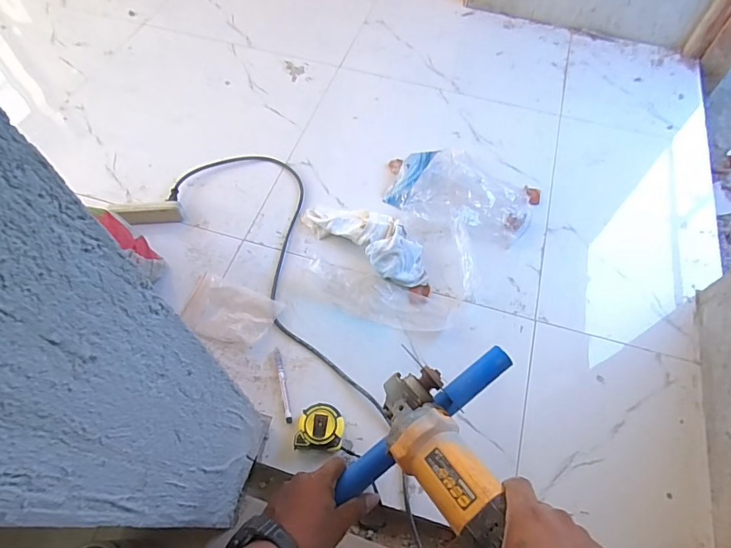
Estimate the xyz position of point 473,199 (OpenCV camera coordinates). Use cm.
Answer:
(23.1, -15.7, 92.2)

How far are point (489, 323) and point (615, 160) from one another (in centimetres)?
56.2

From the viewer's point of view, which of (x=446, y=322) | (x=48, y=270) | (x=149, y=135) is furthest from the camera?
(x=149, y=135)

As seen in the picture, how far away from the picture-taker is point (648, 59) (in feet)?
4.06

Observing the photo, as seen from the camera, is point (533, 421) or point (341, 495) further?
point (533, 421)

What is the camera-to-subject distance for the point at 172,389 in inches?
15.23

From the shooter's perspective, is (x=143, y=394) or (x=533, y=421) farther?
(x=533, y=421)

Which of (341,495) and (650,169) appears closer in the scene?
(341,495)

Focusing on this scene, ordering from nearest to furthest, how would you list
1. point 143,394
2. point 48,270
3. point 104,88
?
point 48,270, point 143,394, point 104,88

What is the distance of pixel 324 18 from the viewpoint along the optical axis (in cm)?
131.0

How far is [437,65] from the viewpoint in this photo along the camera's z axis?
4.003 ft

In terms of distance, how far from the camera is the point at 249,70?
3.889ft

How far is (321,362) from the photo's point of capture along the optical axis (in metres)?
0.78

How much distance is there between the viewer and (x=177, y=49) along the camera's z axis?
1.23 meters

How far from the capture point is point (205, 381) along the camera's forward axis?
44.7 cm

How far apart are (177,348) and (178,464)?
147mm

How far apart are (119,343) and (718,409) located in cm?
88.1

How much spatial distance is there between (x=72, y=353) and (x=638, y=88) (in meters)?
1.40

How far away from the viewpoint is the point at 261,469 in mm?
733

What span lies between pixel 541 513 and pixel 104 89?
1.31 meters

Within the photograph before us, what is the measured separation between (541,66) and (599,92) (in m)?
0.17

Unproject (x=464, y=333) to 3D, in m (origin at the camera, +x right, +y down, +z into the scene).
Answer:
(0.185, 0.110, 0.809)

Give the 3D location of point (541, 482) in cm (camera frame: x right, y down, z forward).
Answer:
(28.1, 33.2, 69.0)
